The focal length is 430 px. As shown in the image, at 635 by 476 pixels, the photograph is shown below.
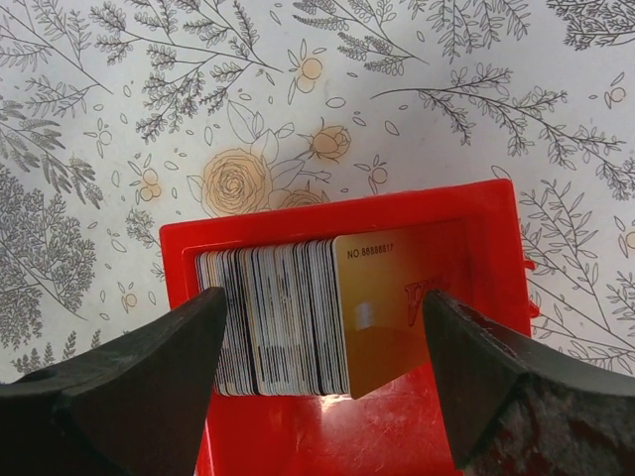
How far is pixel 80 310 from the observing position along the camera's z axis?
0.846 ft

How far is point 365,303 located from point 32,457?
0.335 ft

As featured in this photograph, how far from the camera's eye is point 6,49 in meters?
0.259

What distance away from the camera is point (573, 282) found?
0.630ft

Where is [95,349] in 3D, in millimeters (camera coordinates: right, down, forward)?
(-46, 23, 89)

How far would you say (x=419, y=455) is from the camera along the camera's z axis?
21.2 centimetres

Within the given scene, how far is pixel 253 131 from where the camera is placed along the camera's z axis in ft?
0.736

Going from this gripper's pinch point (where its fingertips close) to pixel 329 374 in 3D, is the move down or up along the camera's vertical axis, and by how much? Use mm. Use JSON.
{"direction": "down", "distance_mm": 26}

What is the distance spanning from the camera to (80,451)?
6.2 cm

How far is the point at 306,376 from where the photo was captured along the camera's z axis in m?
0.147

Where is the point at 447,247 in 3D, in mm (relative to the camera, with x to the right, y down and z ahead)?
(46, 3, 149)

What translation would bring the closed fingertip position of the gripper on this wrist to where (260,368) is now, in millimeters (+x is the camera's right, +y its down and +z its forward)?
(-22, 26, 2)

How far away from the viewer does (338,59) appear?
0.693 ft

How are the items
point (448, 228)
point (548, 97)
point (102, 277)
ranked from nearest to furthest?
point (448, 228) → point (548, 97) → point (102, 277)

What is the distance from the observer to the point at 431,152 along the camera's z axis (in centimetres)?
20.4

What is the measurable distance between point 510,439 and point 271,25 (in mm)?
211

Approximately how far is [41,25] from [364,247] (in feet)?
0.800

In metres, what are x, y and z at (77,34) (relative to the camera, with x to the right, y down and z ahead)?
(-0.137, -0.116, 0.246)

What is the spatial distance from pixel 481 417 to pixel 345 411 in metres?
0.142

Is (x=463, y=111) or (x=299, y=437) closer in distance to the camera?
(x=463, y=111)

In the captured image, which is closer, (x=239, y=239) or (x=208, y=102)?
(x=239, y=239)

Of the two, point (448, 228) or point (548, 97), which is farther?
point (548, 97)

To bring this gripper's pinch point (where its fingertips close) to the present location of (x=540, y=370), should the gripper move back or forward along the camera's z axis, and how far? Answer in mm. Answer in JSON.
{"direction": "back", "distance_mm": 74}

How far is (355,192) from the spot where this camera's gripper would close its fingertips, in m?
0.079

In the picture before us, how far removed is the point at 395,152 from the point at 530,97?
65 mm

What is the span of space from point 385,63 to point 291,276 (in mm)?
121

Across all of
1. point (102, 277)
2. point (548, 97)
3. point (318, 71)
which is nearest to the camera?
point (548, 97)
